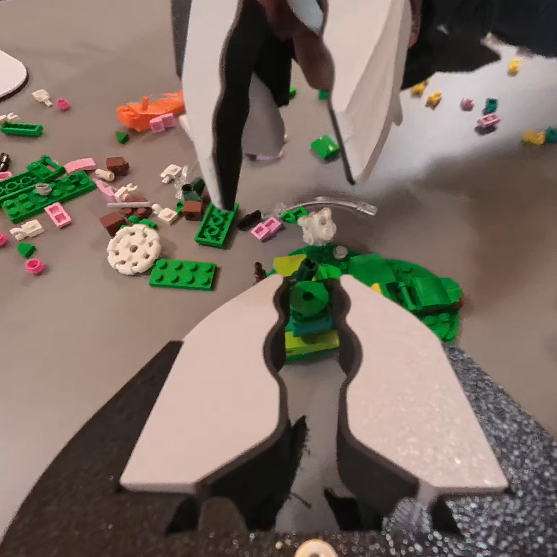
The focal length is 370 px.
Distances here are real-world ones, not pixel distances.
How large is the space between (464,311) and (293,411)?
0.104m

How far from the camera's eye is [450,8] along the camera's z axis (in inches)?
7.71

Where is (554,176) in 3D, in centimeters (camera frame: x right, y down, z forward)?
(18.8, -6.8, 24.1)

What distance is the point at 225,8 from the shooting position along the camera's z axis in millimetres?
150

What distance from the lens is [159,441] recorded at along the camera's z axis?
70mm

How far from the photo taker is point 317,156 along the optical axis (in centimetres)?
25.6

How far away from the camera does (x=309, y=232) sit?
0.189 m

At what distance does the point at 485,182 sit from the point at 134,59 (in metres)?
0.288

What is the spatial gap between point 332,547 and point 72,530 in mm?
40

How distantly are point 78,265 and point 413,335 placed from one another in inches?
7.21

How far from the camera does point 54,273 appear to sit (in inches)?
8.14

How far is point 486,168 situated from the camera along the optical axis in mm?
247

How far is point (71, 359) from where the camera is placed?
0.179 meters

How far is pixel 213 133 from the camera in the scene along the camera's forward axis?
147mm

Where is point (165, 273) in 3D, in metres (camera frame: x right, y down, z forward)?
(-0.058, -0.002, 0.201)

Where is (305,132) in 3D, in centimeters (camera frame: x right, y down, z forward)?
(2.1, -10.2, 27.2)
